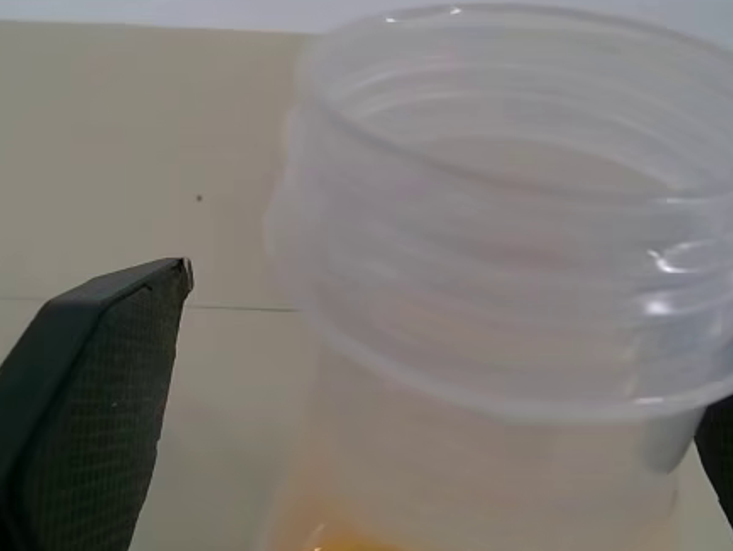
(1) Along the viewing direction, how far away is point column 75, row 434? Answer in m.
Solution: 0.065m
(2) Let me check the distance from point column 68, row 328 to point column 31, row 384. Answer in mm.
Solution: 8mm
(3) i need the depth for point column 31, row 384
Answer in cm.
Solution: 6.3cm
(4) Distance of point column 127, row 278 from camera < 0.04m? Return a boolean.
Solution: false
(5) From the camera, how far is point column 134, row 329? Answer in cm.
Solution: 8.0cm
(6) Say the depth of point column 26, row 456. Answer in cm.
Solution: 5.8cm
